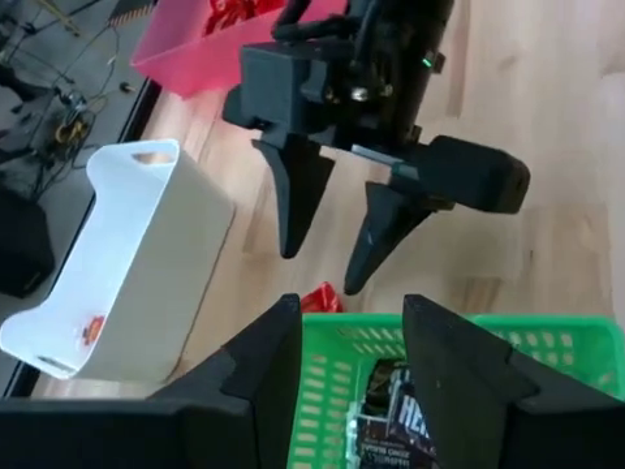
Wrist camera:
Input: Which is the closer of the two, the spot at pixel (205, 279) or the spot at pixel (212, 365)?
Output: spot at pixel (212, 365)
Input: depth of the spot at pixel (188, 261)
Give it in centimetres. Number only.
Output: 34.6
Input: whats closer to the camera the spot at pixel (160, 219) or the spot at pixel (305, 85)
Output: spot at pixel (305, 85)
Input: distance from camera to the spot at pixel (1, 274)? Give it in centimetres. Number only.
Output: 204.9
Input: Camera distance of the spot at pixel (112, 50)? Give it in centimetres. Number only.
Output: 310.2
